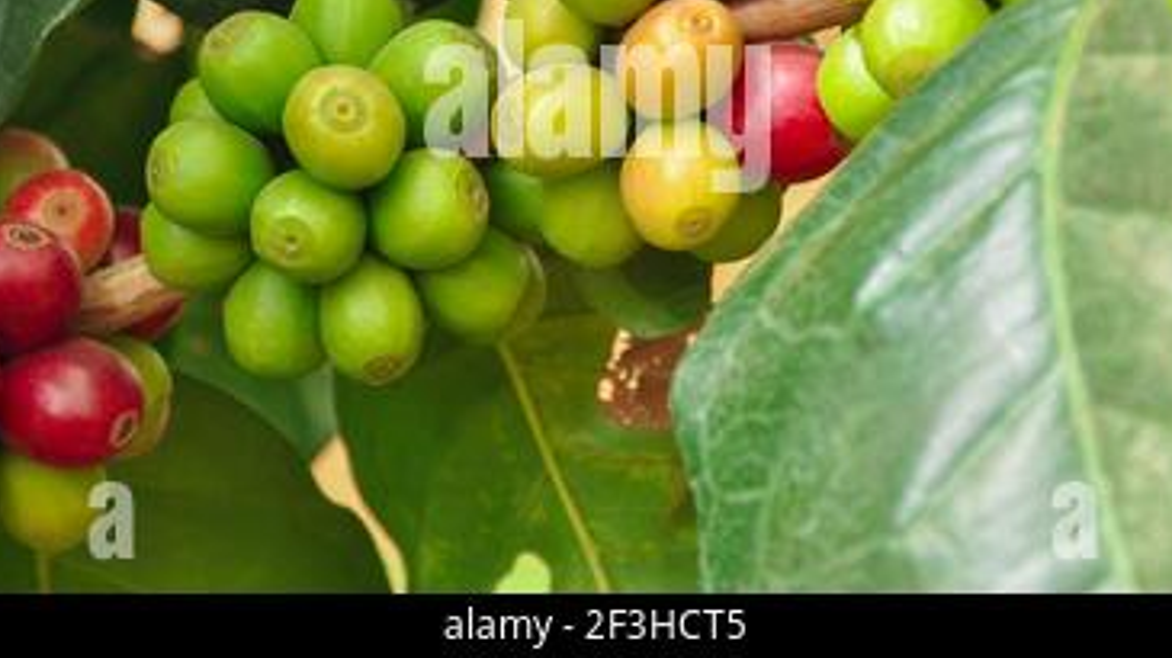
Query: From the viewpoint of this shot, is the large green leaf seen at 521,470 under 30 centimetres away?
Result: no
